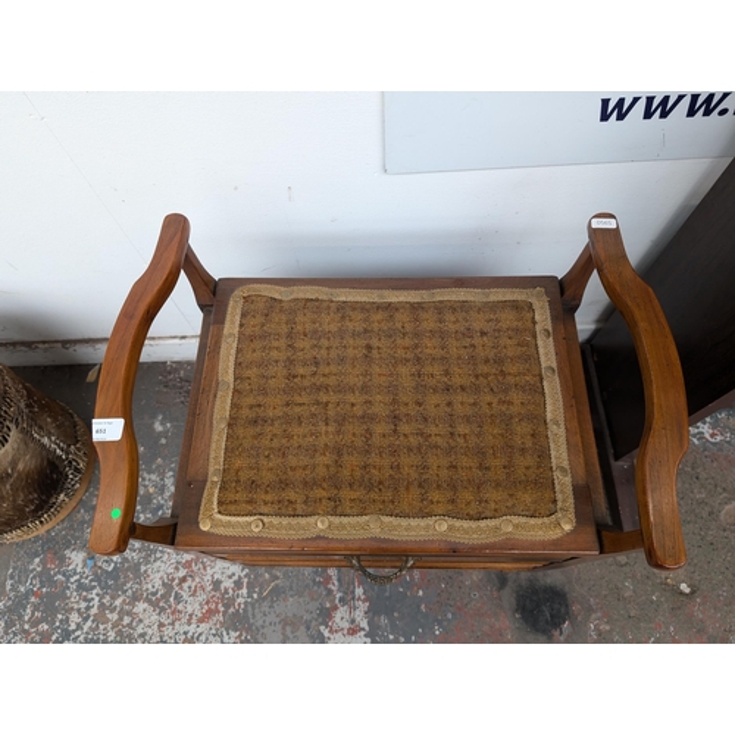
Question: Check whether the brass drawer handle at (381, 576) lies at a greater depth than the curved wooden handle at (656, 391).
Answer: yes

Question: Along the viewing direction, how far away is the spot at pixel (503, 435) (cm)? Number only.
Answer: 86.7

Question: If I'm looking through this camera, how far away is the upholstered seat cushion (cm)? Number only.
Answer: 88.3

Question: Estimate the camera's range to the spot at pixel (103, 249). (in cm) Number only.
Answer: 108.4

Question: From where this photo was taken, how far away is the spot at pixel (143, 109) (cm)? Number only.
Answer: 84.0

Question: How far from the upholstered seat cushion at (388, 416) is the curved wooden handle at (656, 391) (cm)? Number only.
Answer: 31.6

